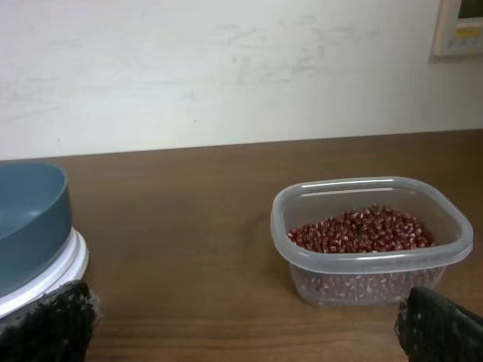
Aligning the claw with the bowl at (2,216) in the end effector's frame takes 11 in to the left and 4 in down.
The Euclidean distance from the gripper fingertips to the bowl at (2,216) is 15 in.
